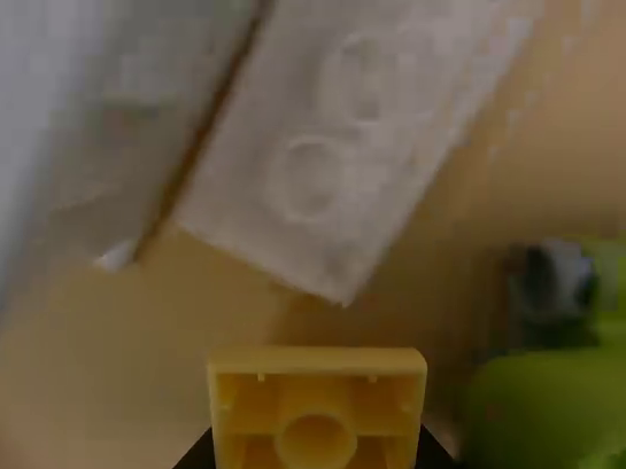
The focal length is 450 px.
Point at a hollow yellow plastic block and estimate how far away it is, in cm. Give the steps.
Position in the image: (317, 424)
Opposite edges: (215, 448), (416, 448)
Span in pixels = 416 - 215 = 201 px
Real span: about 3.3 cm
Distance from the camera = focal length * real span / span in pixels = 450 * 3.3 / 201 = 7.4 cm
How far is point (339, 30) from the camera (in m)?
0.064
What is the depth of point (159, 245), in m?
0.086
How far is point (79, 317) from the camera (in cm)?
9.0
